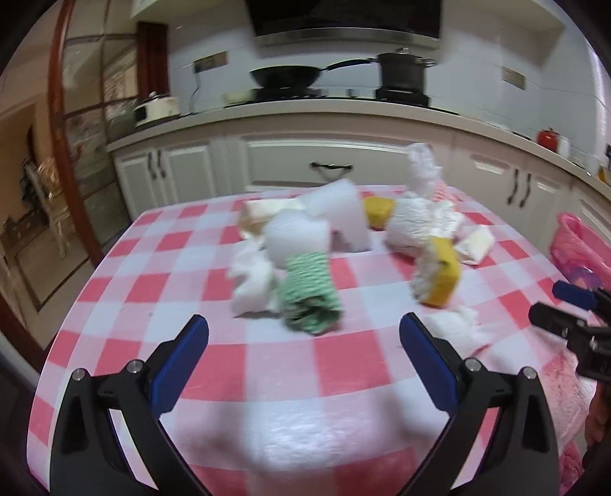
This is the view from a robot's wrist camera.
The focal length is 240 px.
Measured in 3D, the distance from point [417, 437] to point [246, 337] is 16.7 centimeters.
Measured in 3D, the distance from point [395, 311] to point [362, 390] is 9.0 centimeters.
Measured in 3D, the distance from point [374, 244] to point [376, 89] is 69.6 centimeters.
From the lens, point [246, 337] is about 19.8 centimeters away.
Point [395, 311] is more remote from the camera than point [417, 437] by 10.2 centimeters.
